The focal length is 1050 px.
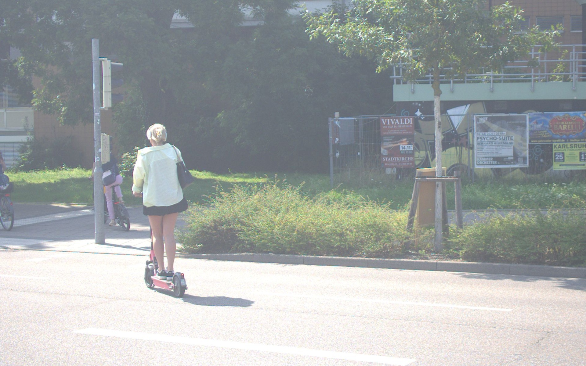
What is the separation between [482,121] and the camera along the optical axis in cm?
2368

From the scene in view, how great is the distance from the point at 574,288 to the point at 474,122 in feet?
42.4

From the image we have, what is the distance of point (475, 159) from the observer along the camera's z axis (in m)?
24.9

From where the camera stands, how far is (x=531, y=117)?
23.6 m

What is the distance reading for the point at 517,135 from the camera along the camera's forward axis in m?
23.6

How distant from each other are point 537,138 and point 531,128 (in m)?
0.27

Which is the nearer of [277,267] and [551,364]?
[551,364]

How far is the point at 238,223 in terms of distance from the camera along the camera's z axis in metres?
16.0

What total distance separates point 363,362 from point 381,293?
4.07 meters

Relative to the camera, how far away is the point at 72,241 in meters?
18.5

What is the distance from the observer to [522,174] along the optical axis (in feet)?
81.0

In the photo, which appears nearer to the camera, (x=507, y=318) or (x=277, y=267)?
(x=507, y=318)

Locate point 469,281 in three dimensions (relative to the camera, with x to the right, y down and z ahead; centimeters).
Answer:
(225, 128, 1319)

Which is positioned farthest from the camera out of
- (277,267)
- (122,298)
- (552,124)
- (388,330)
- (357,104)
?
(357,104)

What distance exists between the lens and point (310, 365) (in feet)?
25.8

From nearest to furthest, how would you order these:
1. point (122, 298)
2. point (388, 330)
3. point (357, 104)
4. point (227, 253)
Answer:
point (388, 330) → point (122, 298) → point (227, 253) → point (357, 104)

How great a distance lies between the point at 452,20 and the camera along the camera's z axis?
14323 millimetres

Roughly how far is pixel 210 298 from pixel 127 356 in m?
3.47

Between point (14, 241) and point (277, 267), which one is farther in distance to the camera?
point (14, 241)

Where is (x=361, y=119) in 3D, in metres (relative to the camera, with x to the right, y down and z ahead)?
(1.88, -1.58, 27.90)

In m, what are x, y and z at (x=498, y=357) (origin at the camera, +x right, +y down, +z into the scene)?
(1.62, 1.39, 8.16)

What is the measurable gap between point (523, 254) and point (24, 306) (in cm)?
666

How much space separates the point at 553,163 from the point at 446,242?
9.83 m
